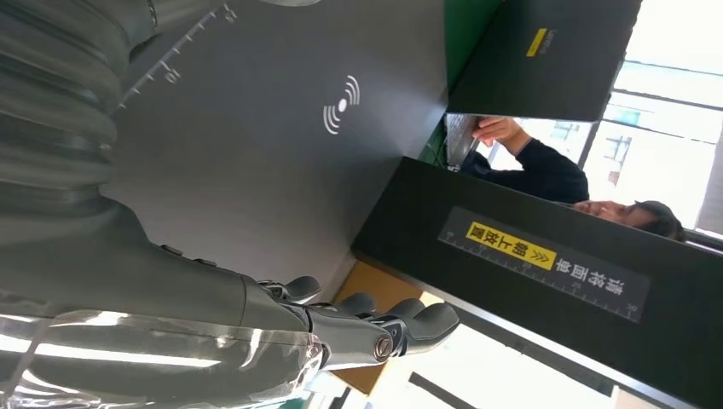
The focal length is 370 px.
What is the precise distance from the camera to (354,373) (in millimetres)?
475

